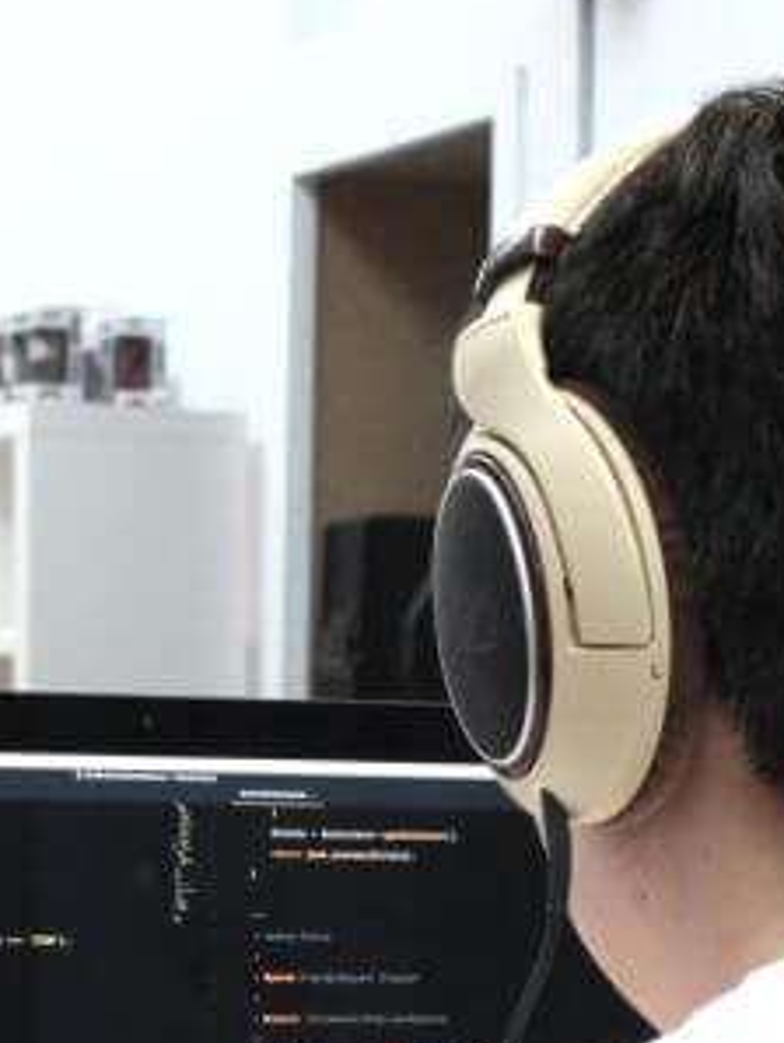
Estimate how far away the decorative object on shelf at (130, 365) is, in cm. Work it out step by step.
Opposite edges: (124, 317), (124, 402)
Actual size ~ 14.0 cm
Size in the image = 402 - 317 = 85 px
Focal length ~ 4510 px
Distance = focal length * actual size / size in the image = 4510 * 14.0 / 85 = 742.8 cm
